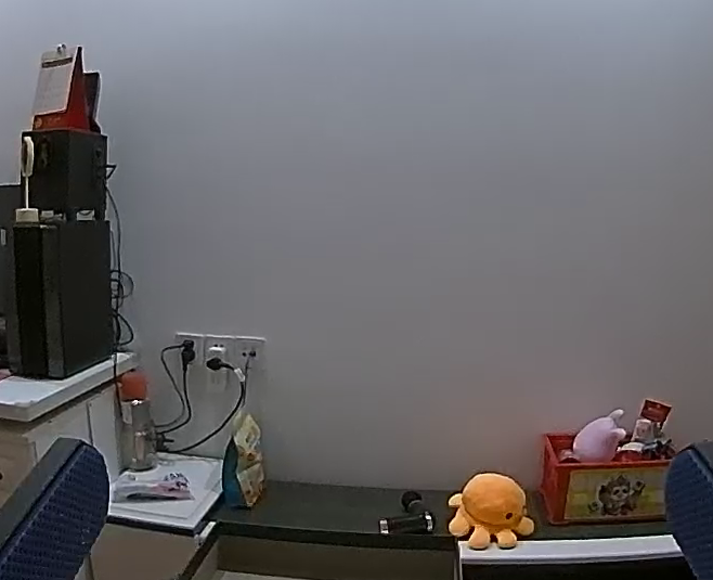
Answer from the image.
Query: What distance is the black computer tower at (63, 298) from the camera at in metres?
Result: 1.44 metres.
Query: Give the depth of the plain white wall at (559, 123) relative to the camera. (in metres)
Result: 1.56 metres.
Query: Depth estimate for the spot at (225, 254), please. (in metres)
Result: 1.69 metres.
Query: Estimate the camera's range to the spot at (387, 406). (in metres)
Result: 1.67 metres.
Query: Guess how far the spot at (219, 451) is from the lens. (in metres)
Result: 1.73 metres.
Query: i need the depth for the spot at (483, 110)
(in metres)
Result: 1.58 metres.
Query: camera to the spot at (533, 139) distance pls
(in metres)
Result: 1.57 metres.
